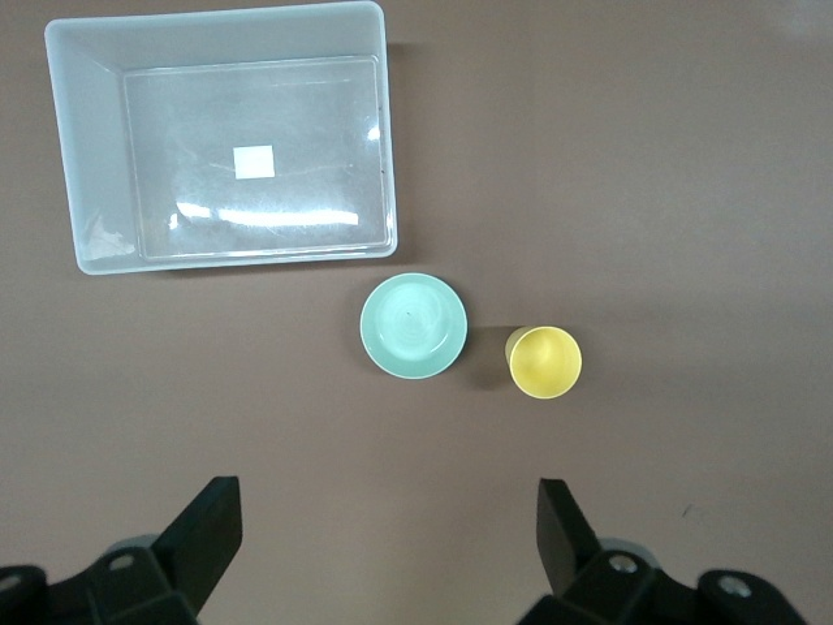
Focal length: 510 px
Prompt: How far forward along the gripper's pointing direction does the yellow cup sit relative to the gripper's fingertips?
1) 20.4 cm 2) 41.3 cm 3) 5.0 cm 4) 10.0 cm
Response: 2) 41.3 cm

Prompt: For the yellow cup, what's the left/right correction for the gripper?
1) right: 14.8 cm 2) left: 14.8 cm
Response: 1) right: 14.8 cm

